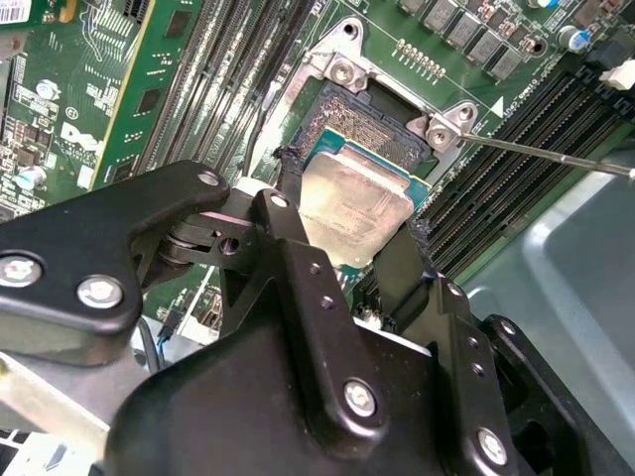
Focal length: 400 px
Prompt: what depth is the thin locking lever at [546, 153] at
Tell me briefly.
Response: 11.6 cm or so.

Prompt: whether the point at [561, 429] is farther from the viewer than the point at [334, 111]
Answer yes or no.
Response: No

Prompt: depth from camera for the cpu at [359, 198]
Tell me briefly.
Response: Estimated at 14.3 cm.

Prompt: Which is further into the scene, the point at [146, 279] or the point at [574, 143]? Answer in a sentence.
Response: The point at [574, 143], it's more distant.

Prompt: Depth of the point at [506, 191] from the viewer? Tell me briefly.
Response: Somewhere near 17.1 cm.

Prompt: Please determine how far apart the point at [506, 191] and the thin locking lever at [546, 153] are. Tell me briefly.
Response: About 5.8 cm, straight-line.

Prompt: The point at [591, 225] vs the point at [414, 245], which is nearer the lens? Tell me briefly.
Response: The point at [414, 245], by the look of it.

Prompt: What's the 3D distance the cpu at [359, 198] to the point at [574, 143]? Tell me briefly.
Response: About 9.5 cm.

